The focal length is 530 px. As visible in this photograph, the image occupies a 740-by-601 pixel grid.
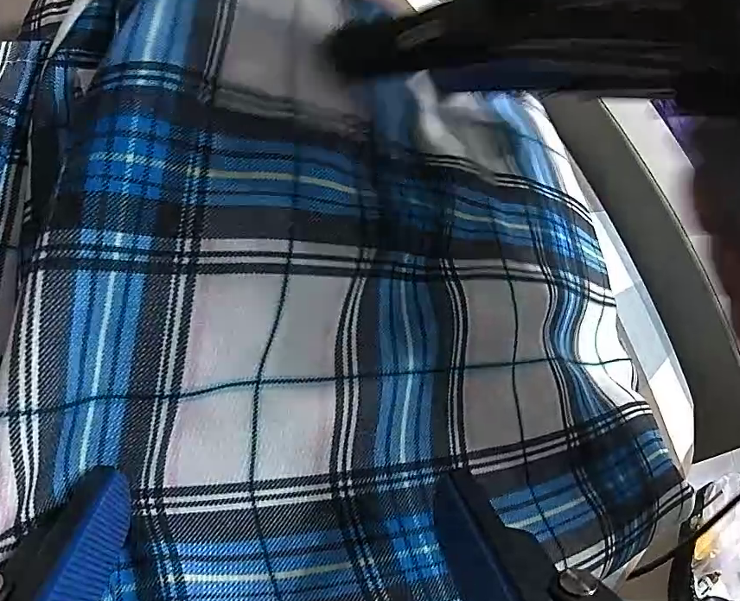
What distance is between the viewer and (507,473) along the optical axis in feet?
0.552

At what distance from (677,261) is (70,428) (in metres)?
0.520

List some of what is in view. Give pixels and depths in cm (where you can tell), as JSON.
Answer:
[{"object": "plastic bag", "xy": [729, 531]}, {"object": "grey bed board", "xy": [652, 237], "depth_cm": 46.9}, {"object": "folded blue plaid garment", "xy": [280, 306]}]

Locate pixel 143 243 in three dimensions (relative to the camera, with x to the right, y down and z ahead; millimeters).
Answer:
(-55, -15, 122)

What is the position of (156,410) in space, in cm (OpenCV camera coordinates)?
(-5.0, 2.6, 11.6)

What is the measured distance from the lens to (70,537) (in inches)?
2.95

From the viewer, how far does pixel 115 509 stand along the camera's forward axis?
9.4 cm

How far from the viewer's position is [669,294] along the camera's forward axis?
468 mm

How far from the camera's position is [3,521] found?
0.284ft

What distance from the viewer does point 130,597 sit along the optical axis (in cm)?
9.8

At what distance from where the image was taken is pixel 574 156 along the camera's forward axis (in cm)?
49.3

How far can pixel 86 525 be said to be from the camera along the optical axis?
0.264 ft
